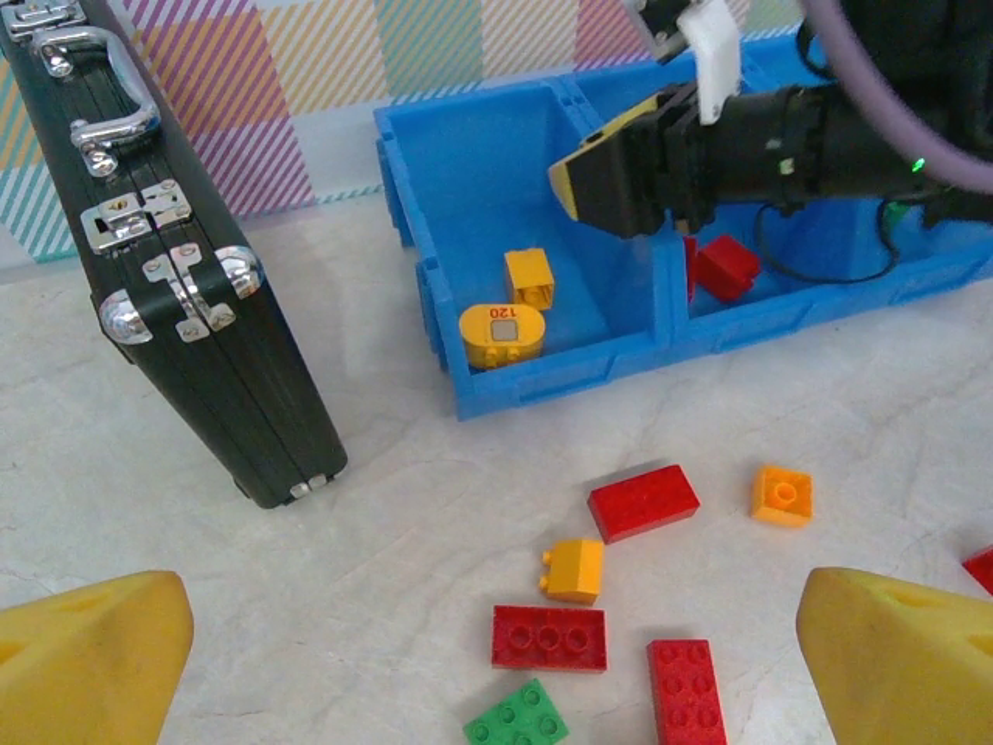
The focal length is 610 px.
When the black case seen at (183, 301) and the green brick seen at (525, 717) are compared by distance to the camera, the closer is the black case.
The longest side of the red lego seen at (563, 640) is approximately 6.4 centimetres.
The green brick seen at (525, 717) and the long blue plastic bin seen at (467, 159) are 41.3 centimetres apart.
